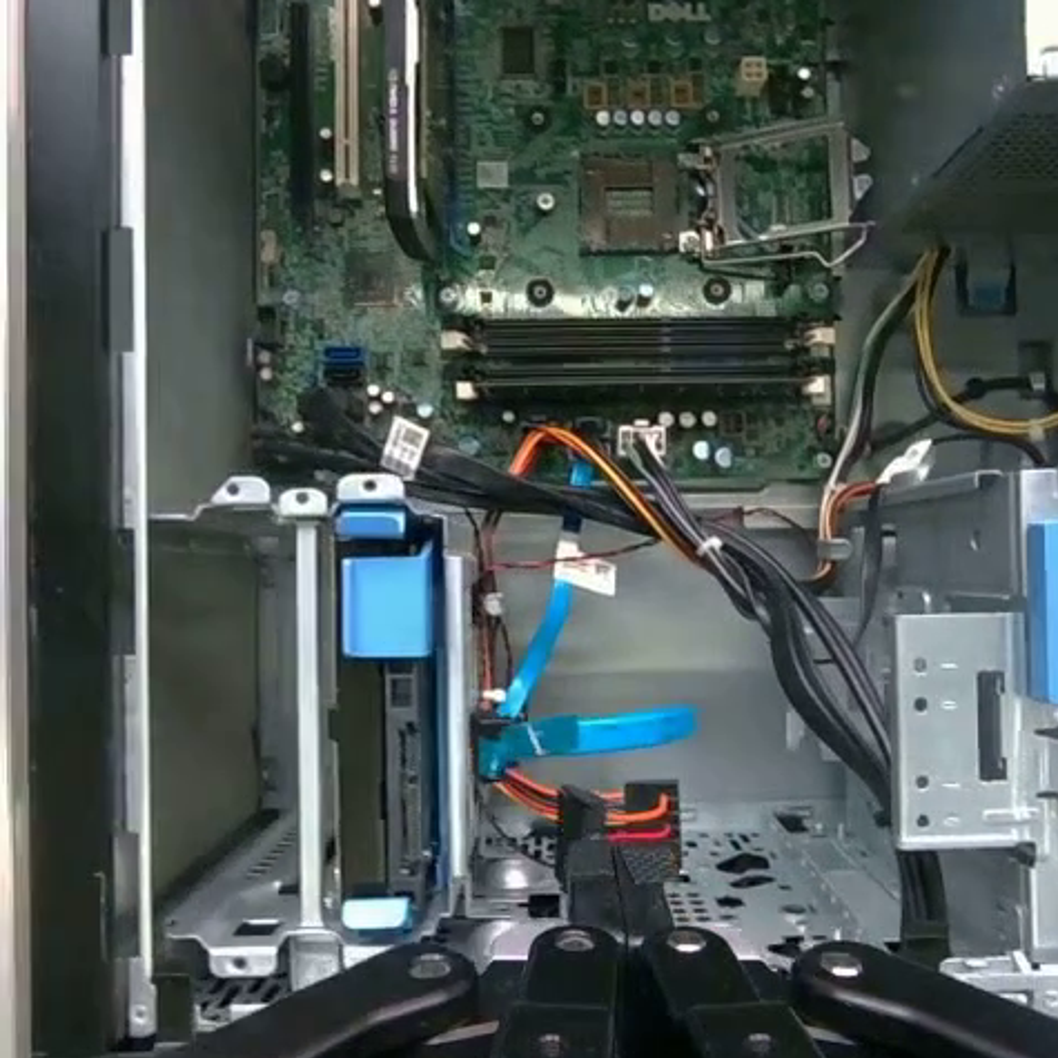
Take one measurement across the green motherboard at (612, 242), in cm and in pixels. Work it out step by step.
Real size ≈ 24.2 cm
Endpoints: (261, 242), (851, 242)
Size in pixels = 851 − 261 = 590 px
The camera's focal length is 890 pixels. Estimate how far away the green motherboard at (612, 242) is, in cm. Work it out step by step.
Distance from the camera = focal length × real size ÷ size in pixels = 890 × 24.2 ÷ 590 = 36.5 cm
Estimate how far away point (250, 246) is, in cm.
36.8
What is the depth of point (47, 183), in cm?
21.5
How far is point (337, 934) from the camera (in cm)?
23.0
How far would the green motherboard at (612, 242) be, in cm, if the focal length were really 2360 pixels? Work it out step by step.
Distance from the camera = focal length × real size ÷ size in pixels = 2360 × 24.2 ÷ 590 = 96.8 cm
